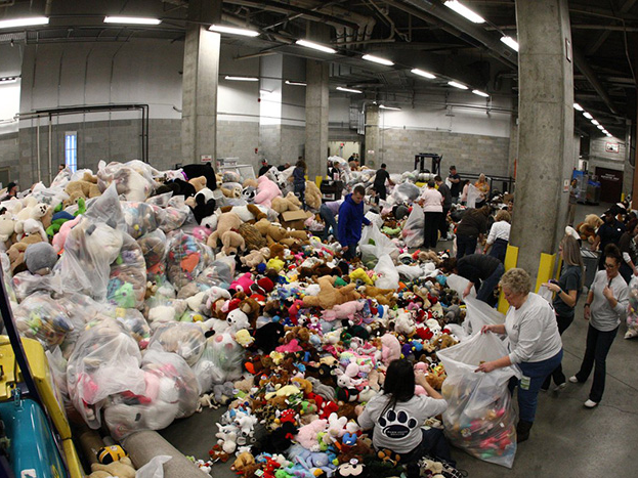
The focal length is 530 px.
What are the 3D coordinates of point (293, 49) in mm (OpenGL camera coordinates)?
(-746, 5537, -15441)

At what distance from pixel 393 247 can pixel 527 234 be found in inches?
108

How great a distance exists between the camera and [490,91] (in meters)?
22.0

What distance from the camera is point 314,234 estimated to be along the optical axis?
10.2 metres

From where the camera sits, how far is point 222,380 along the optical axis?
5.10 meters

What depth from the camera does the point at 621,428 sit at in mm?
4633

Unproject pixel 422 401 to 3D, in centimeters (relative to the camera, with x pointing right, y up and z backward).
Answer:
(71, -111, -359)

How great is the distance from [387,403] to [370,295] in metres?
3.20

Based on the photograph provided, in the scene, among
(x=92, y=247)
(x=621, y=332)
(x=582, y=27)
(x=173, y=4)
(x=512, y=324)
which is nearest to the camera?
(x=512, y=324)

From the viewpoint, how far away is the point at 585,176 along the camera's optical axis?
23.6m

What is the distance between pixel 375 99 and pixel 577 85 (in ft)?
30.2

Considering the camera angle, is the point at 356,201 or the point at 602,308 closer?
the point at 602,308

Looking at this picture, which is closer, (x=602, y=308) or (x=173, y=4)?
(x=602, y=308)

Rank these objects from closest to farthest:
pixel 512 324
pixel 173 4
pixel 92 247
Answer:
pixel 512 324 < pixel 92 247 < pixel 173 4

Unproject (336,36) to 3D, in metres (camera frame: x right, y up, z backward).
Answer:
(0.58, 6.68, -17.38)

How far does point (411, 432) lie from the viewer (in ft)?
11.8

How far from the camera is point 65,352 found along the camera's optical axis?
4.65 meters

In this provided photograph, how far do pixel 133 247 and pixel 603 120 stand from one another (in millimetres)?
28778

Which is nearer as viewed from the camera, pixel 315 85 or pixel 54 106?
pixel 54 106

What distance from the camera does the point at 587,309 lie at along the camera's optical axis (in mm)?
5046

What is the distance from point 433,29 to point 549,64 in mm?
10912

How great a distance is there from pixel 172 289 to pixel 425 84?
2042 cm

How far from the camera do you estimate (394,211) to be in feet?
43.6
